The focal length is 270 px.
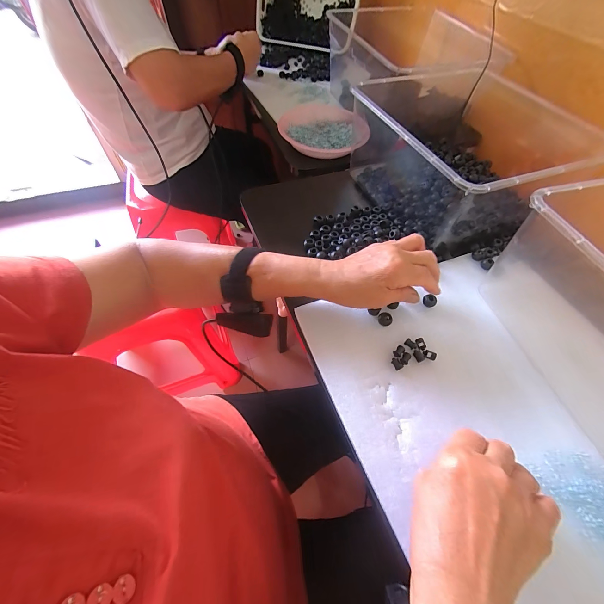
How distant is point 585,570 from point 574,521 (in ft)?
0.113

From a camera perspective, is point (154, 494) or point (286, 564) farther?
point (286, 564)

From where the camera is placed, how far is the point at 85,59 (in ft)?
1.790

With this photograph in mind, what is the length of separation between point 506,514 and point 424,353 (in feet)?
0.558

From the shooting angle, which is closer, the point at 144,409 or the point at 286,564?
the point at 144,409

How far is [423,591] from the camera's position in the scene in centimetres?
17.5

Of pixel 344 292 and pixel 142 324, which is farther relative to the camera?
pixel 142 324

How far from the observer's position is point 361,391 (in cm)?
31.1

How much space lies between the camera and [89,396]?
0.672 feet

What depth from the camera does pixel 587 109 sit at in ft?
1.693

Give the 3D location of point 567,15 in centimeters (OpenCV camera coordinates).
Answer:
(46.7, -50.5, 48.4)

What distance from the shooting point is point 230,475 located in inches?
10.96

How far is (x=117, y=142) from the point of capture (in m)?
0.684

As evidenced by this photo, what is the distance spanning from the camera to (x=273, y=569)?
0.312 meters

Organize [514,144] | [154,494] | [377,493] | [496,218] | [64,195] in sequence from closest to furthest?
[154,494]
[377,493]
[496,218]
[514,144]
[64,195]

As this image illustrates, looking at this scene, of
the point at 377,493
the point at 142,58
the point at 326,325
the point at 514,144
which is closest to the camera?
the point at 377,493

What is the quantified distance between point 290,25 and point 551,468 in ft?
4.250

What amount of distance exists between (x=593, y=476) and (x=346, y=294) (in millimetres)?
298

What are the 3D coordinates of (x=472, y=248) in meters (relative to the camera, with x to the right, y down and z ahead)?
(0.272, -0.086, 0.438)

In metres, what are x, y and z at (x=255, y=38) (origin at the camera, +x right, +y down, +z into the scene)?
(-0.120, -0.673, 0.700)

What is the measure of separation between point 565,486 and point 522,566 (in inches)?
5.53

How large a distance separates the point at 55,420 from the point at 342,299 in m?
0.261

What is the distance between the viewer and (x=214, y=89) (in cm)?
59.1
